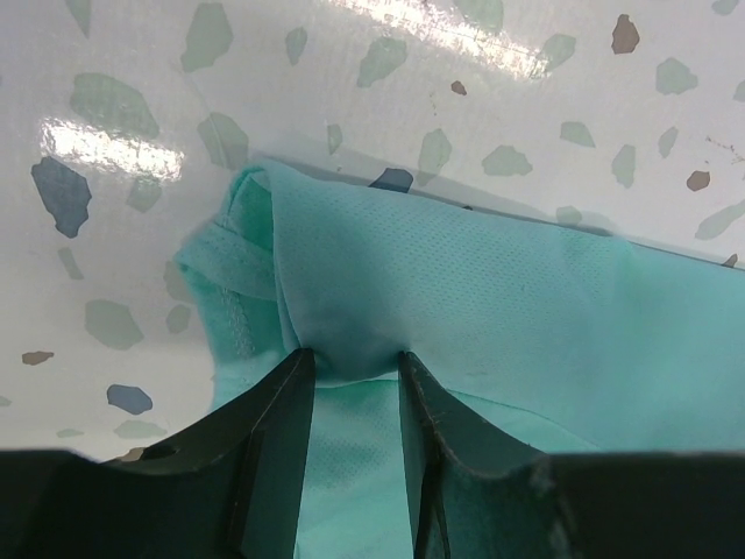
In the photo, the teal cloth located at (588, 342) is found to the right of the gripper.
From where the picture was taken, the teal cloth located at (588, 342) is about 7.5 inches away.
